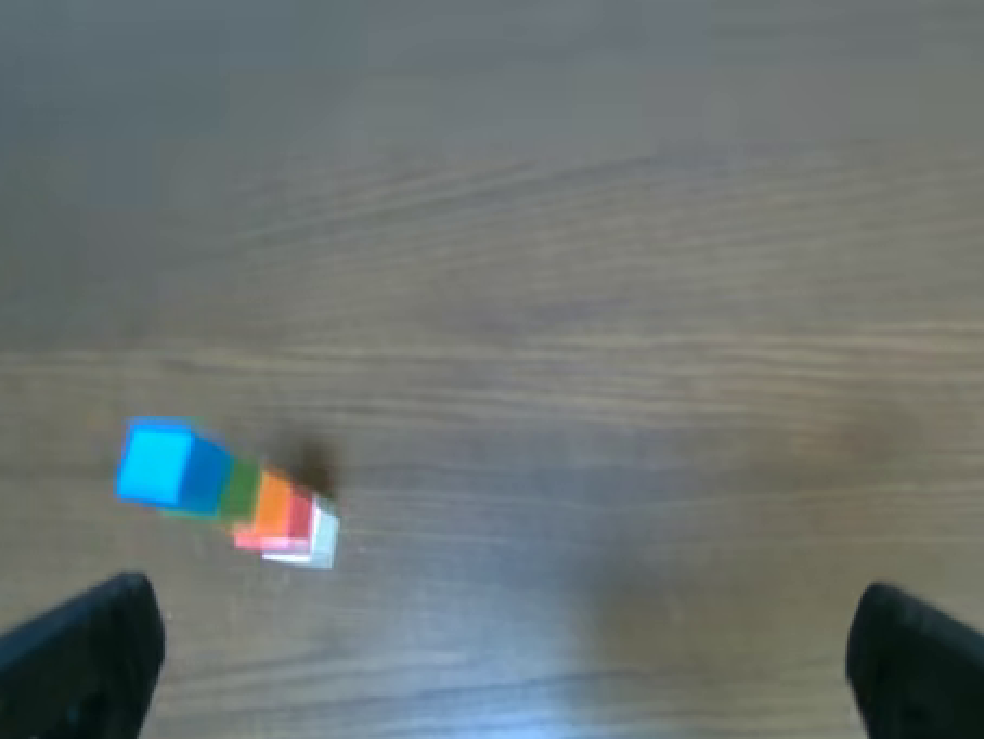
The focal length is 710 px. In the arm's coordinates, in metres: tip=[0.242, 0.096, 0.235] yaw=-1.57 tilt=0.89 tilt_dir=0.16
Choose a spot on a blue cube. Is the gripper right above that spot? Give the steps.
Blue cube: pixel (178, 467)
Going straight down, the gripper lands at: (606, 662)
Gap right in the image ≈ -0.144 m
Gap up in the image ≈ 0.060 m
Image right, in the arm's axes = (cos(yaw), sin(yaw)) = (cos(-1.57), sin(-1.57)) = (0.001, -1.000)
Image up, in the arm's axes = (-sin(yaw), cos(yaw)) = (1.000, 0.001)
Move = gap right × image right + gap up × image up = -0.144 × (0.001, -1.000) + 0.060 × (1.000, 0.001) = (0.060, 0.144) m
Goal = tip + move = (0.242, 0.096) + (0.060, 0.144) = (0.302, 0.240) m
Length of the move = √(0.060² + 0.144²) = 0.156 m
Lined up (within 0.02 m)? 0.156 ≥ 0.02, so no
